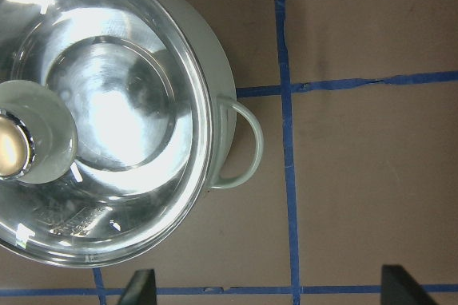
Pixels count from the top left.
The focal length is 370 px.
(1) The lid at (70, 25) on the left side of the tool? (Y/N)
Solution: Y
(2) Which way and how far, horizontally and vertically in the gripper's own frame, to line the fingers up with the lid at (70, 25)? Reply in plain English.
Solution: The in-plane displacement from the gripper axis to the lid at (70, 25) amounts to 15.8 cm to the left and 14.3 cm up.
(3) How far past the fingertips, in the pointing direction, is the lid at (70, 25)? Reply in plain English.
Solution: The approach depth from the fingertips to the lid at (70, 25) is about 17.3 cm.
